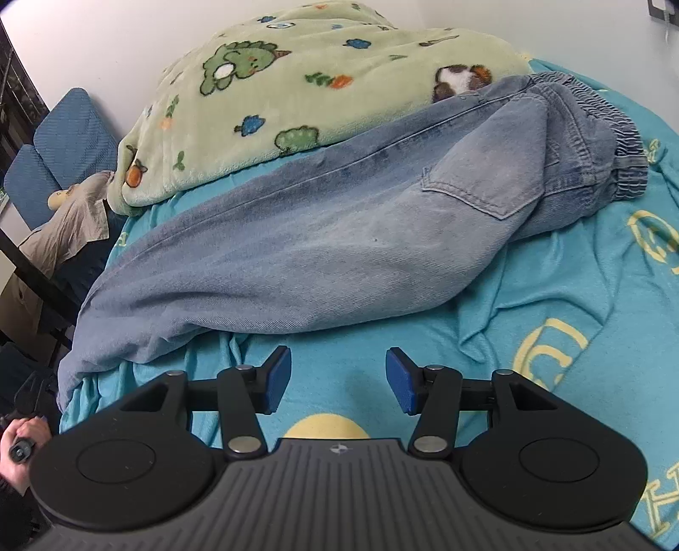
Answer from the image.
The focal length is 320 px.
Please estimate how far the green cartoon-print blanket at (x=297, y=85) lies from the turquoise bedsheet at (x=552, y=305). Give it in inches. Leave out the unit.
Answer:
20
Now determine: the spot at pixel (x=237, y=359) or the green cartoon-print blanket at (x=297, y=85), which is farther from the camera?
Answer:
green cartoon-print blanket at (x=297, y=85)
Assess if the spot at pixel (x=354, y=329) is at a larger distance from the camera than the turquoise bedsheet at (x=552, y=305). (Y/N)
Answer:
Y
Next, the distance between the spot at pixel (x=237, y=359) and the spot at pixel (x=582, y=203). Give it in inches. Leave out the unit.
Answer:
12
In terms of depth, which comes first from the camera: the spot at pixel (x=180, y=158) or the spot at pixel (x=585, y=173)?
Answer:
spot at pixel (x=585, y=173)
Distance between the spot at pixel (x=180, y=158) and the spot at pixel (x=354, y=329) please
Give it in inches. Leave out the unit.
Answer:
19
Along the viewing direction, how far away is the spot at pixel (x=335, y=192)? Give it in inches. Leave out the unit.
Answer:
13
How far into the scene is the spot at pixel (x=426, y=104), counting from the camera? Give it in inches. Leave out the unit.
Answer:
15
